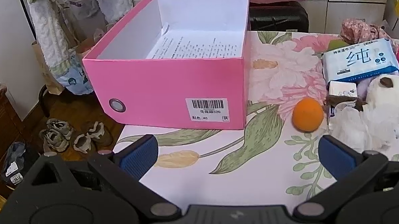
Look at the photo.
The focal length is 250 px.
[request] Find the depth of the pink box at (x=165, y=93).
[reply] 28.1 cm
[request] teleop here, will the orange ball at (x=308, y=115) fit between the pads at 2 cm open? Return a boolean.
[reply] False
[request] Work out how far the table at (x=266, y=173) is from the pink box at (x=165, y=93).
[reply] 14.6 cm
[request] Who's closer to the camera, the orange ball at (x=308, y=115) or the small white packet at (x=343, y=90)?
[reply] The orange ball
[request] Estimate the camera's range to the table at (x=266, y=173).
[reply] 26.2 cm
